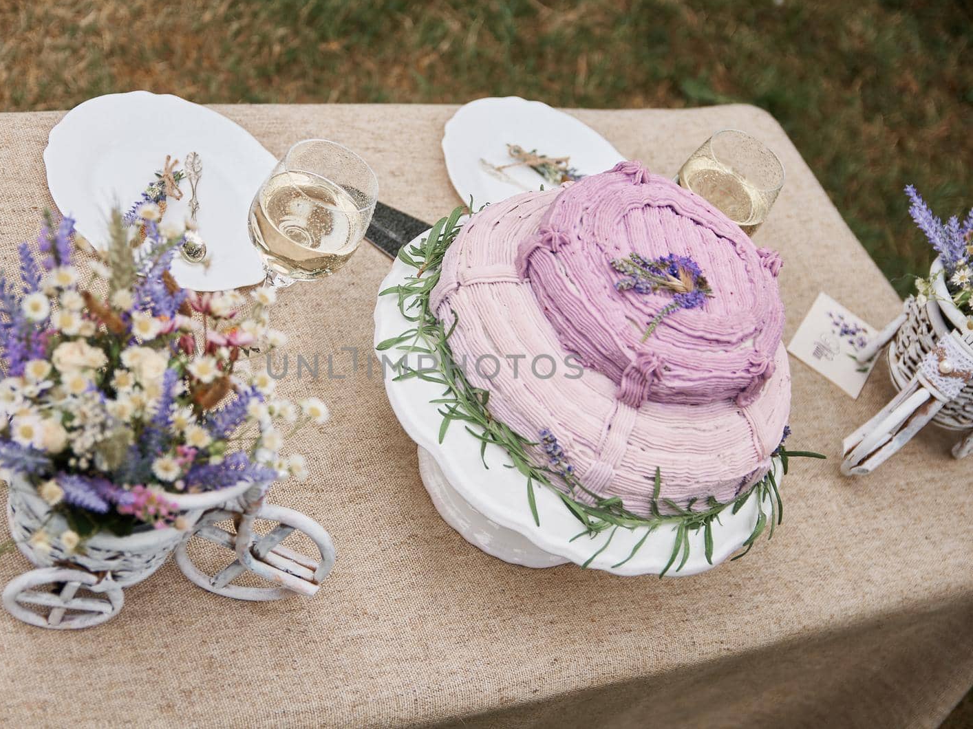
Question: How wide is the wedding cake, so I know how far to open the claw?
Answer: 0.280 meters

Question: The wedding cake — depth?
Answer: 0.874 meters

